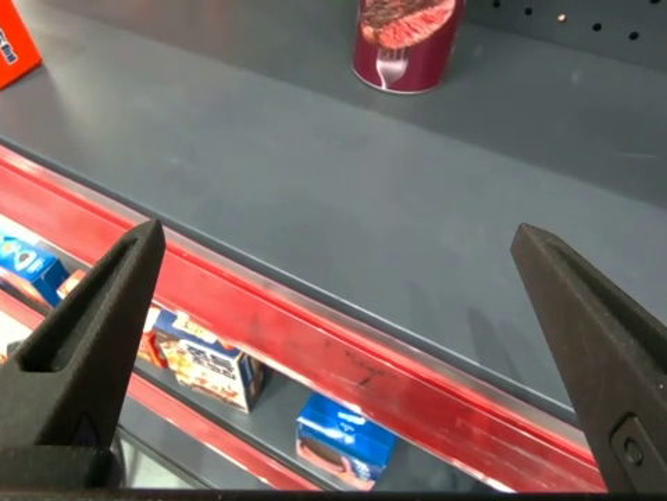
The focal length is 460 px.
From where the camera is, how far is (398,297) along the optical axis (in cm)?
23.0

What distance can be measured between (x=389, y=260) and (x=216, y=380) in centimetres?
33.5

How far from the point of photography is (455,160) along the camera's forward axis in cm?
29.5

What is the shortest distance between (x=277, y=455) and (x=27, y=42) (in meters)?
0.453

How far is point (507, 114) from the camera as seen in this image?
0.327 m

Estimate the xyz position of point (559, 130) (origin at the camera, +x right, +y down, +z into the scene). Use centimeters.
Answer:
(15.7, -8.4, 32.3)

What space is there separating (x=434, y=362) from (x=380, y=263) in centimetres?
5.6

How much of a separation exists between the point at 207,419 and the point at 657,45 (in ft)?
1.852

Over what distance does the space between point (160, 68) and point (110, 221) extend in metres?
0.139

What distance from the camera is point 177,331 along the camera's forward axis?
0.463m

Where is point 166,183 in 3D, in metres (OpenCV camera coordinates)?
(-0.096, -0.039, 0.257)

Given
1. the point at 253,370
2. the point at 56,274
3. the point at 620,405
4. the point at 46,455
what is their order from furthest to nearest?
1. the point at 56,274
2. the point at 253,370
3. the point at 620,405
4. the point at 46,455

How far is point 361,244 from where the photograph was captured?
0.247 m

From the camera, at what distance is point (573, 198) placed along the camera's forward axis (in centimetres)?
28.7

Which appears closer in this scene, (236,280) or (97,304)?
(97,304)

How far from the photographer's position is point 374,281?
23.4 cm

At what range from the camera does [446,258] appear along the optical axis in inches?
9.78

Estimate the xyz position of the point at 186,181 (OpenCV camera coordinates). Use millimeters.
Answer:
(-85, -40, 260)

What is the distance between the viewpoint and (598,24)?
35.7cm

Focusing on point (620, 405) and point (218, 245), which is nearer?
point (620, 405)

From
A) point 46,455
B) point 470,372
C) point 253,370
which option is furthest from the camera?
point 253,370

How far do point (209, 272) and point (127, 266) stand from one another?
14.8 centimetres

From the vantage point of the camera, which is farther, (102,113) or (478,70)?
(478,70)
